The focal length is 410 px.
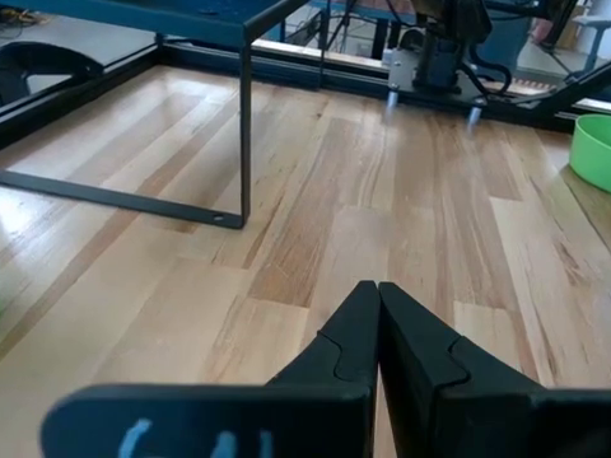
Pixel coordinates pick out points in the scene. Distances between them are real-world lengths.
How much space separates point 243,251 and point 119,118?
9.04 inches

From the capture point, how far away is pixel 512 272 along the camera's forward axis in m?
0.280

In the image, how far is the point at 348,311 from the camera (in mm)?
85

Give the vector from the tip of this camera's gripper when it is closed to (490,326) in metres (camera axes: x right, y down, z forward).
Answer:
(0.091, 0.039, 0.131)

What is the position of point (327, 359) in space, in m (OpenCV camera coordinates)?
(0.004, 0.020, 0.064)

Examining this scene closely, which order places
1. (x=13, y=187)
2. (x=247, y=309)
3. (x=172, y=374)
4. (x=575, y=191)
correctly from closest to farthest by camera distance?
(x=172, y=374)
(x=247, y=309)
(x=13, y=187)
(x=575, y=191)

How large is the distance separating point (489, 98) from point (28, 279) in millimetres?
512

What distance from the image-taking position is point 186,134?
1.328ft

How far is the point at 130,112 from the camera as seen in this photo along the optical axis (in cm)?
42.8

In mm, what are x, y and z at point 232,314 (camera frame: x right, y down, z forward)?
(-40, 48, 234)

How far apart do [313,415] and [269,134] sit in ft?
1.321

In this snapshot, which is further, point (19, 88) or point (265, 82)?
point (265, 82)

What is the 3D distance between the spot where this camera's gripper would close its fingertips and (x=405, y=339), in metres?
0.034

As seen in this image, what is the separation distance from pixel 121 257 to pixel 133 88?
0.288 meters

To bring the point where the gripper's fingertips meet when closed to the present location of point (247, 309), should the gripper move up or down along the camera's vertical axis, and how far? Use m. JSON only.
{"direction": "down", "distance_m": 0.026}

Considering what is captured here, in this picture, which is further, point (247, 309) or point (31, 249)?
point (31, 249)

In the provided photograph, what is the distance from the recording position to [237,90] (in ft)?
1.661

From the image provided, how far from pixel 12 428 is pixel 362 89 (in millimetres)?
483

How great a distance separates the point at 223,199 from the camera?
1.057 feet

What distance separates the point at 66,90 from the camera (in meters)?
0.416

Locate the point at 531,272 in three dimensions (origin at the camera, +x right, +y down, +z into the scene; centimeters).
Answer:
(16.2, 3.2, 28.1)

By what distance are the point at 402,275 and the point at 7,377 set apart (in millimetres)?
215

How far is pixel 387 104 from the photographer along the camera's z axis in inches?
20.47

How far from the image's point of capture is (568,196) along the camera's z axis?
1.231ft

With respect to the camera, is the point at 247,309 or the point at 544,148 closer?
the point at 247,309

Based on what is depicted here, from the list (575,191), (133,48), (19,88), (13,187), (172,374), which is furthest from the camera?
(133,48)

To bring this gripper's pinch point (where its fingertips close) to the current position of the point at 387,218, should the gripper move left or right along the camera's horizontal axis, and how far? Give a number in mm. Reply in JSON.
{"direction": "right", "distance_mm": 44}
